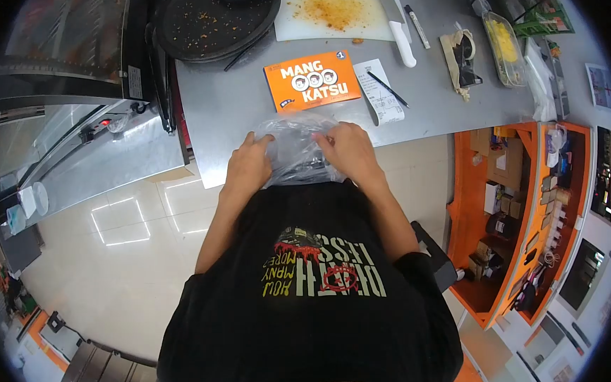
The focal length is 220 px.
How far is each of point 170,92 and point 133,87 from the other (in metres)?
0.10

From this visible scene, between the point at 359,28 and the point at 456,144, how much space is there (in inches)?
52.15

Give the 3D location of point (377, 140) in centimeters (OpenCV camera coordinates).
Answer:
(17.9, -12.5, 51.1)

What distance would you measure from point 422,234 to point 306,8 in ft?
4.91

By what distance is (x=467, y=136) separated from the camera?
1241 millimetres

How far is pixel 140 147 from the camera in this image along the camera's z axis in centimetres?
43.5

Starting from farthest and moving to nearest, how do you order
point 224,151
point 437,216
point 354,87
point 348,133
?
1. point 437,216
2. point 224,151
3. point 354,87
4. point 348,133

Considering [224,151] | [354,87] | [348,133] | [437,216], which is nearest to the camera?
[348,133]

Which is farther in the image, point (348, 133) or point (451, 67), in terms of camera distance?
point (451, 67)

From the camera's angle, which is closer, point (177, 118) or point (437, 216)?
point (177, 118)

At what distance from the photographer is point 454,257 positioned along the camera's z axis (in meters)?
1.59

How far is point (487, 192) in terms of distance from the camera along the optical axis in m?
1.41

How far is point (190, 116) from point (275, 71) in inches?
8.91

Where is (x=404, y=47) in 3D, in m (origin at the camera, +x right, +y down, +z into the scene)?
(0.243, -0.347, 0.402)

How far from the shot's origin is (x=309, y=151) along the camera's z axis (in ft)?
1.36

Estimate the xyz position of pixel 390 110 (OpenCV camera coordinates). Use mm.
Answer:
(202, -191, 462)

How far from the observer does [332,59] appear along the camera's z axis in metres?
0.38

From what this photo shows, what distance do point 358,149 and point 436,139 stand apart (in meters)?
1.43

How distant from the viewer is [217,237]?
347mm

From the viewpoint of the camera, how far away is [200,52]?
1.141ft

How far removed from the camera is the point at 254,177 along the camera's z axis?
35.5cm

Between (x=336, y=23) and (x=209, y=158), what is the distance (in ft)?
1.44

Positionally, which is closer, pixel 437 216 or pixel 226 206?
pixel 226 206
